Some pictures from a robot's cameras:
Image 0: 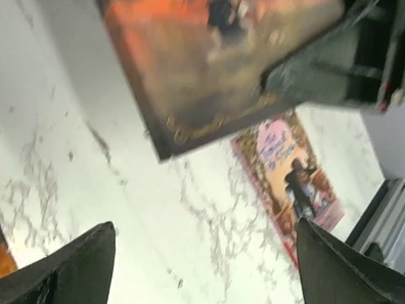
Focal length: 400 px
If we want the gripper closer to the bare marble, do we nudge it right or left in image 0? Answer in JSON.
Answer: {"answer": "left"}
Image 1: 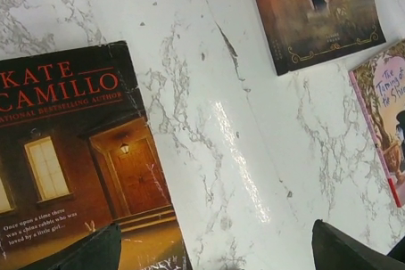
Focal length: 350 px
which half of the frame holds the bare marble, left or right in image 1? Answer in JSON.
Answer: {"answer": "right"}
